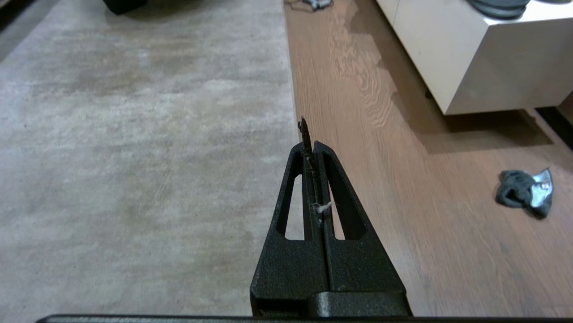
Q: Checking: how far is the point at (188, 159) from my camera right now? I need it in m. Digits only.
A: 0.974
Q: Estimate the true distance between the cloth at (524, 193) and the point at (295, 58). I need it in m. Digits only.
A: 0.991
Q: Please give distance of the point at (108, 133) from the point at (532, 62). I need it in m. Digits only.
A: 1.373
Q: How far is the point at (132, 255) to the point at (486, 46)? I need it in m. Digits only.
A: 1.083
